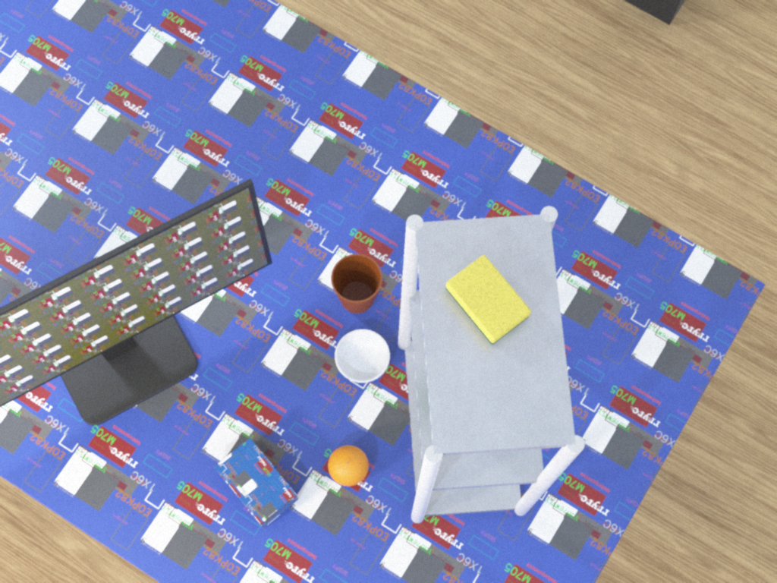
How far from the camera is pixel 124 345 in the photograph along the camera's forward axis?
7.214 feet

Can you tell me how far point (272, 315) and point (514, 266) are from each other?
726 mm

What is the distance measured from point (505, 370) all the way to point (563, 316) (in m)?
0.689

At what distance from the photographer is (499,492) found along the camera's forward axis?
2167mm

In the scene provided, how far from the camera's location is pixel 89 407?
2208 millimetres

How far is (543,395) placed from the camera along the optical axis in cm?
159.8

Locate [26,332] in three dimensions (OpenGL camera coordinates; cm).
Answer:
(-53.2, -6.0, -189.1)

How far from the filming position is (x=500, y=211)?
2331 mm

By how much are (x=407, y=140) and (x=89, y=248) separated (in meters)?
0.608

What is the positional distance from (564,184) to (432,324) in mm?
808

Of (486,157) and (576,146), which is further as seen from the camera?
(576,146)

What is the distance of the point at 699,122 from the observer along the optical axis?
10.962 ft

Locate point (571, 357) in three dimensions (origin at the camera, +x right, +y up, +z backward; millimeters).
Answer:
(321, -115, -2253)

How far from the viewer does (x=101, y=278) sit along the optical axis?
6.098ft

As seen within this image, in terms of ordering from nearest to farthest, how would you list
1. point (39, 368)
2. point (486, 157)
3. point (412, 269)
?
point (412, 269) → point (39, 368) → point (486, 157)

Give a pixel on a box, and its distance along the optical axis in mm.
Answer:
(256, 483), 2120 mm

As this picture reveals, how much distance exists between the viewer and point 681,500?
305.4 cm

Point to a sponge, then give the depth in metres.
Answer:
[488,299], 1.608 metres

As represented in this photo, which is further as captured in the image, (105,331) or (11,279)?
(11,279)
